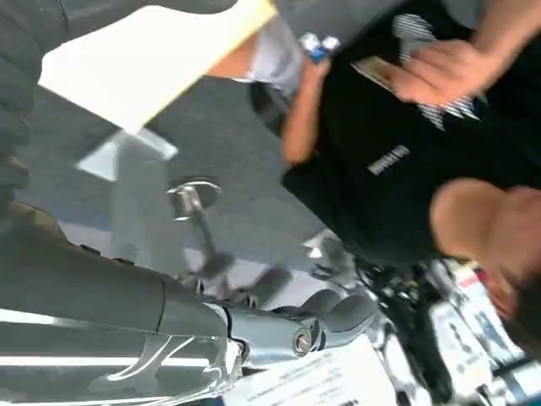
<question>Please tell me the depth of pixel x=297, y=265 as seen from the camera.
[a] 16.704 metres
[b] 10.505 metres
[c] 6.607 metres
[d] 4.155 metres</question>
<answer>[d] 4.155 metres</answer>
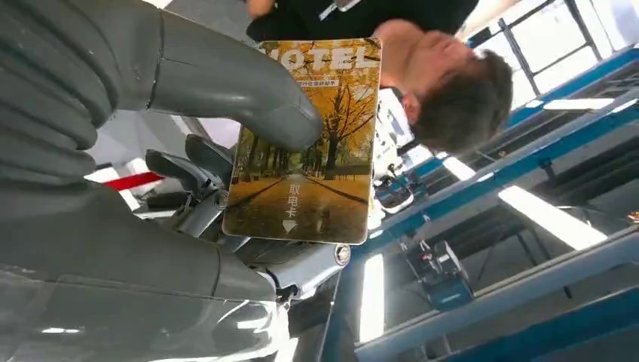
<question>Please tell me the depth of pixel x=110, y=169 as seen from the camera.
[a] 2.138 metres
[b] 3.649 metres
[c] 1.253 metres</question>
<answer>[b] 3.649 metres</answer>
